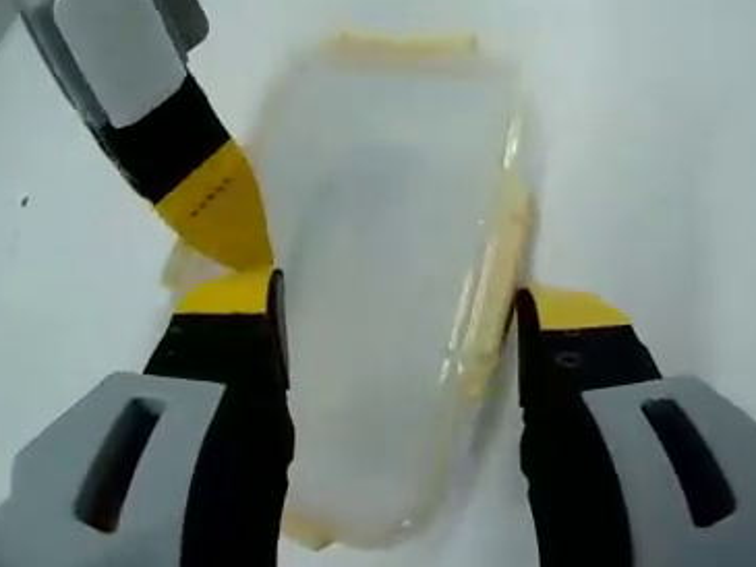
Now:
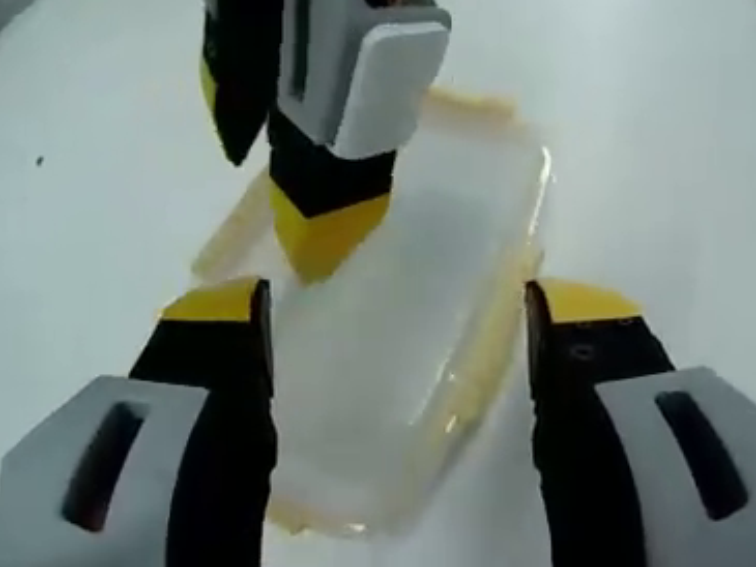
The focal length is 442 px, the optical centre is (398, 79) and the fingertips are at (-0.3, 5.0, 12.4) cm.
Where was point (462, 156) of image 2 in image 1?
[432, 100]
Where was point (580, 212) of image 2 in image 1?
[566, 140]
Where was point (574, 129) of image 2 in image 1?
[546, 56]
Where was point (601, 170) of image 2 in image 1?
[582, 91]
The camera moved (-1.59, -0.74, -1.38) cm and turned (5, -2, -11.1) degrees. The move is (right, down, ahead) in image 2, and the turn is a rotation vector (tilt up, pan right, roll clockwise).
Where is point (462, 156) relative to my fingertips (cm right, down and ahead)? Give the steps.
Match in image 1: (432, 100)
Lens distortion: too large to triangulate
Depth by eye ≈ 25.8 cm
Right of the camera ≈ 3.9 cm
Down from the camera ≈ 4.6 cm
From the fingertips = (right, down, depth) - fingertips = (3.9, 4.6, 25.8) - (-0.3, 5.0, 12.4) = (4.2, -0.4, 13.4) cm
Between the fingers? no
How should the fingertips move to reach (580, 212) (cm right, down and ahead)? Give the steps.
Match in image 1: (566, 140)
Lens distortion: too large to triangulate
Depth by eye ≈ 21.5 cm
Right of the camera ≈ 9.8 cm
Down from the camera ≈ 7.1 cm
From the fingertips = (right, down, depth) - fingertips = (9.8, 7.1, 21.5) - (-0.3, 5.0, 12.4) = (10.1, 2.1, 9.1) cm
Between the fingers? no
